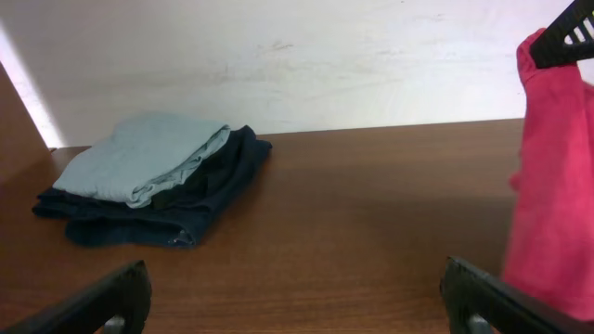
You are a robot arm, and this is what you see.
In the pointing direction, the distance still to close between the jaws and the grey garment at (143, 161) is 30.1cm.
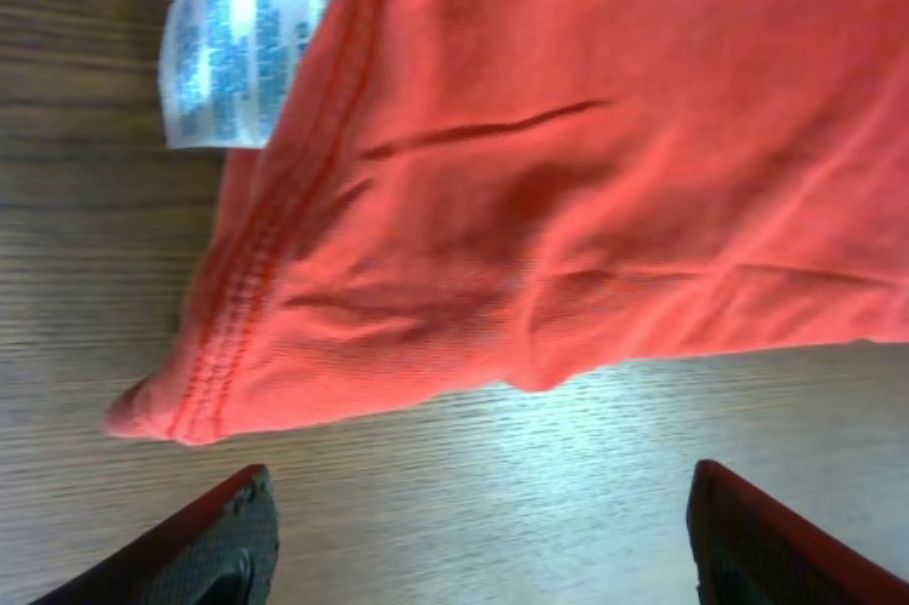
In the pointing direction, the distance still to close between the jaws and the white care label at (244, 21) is 5.2cm.
